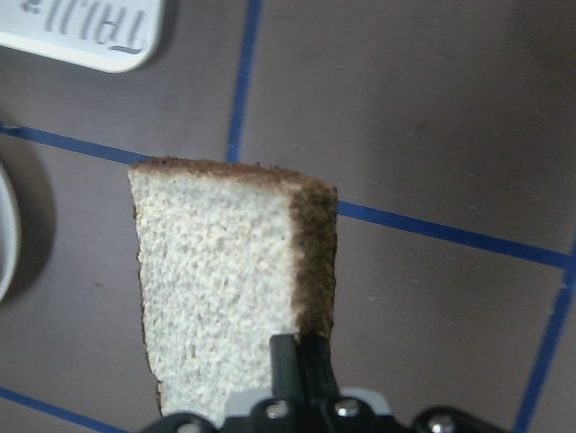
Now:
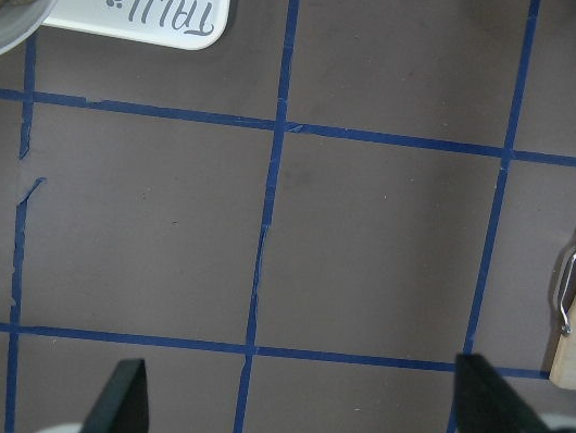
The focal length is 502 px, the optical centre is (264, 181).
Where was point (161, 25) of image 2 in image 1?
[83, 38]
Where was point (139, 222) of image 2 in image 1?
[57, 276]
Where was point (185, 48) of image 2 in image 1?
[107, 70]
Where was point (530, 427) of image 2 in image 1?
on the gripper
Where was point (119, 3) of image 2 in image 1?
[35, 8]
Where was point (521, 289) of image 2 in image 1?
out of view
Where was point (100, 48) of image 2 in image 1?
[15, 63]
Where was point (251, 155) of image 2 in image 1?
hidden
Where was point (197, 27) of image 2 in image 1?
[125, 43]
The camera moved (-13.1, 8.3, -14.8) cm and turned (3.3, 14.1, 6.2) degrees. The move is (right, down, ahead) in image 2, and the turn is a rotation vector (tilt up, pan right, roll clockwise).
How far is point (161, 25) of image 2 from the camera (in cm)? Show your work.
Same point in image 1: (83, 38)
Lens distortion: small
Without the rotation = (83, 38) rotated by (-3.3, -14.1, -6.2) degrees = (-85, 82)
Shift in x = -85 - 161 = -246 px
Pixels from centre = -85 - 264 = -349 px
Depth = (focal length × move right - pixels from centre × move ahead) / shift = (502 × (-13.1) - (-349) × (-14.8)) / (-246) = (-6576.2 - 5165.2) / (-246) = -11741.4 / (-246) = 47.7 cm
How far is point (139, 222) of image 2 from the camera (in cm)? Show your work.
Same point in image 1: (57, 276)
Lens distortion: small
Without the rotation = (57, 276) rotated by (-3.3, -14.1, -6.2) degrees = (-96, 356)
Shift in x = -96 - 139 = -235 px
Pixels from centre = -96 - 264 = -360 px
Depth = (focal length × move right - pixels from centre × move ahead) / shift = (502 × (-13.1) - (-360) × (-14.8)) / (-235) = (-6576.2 - 5328) / (-235) = -11904.2 / (-235) = 50.7 cm
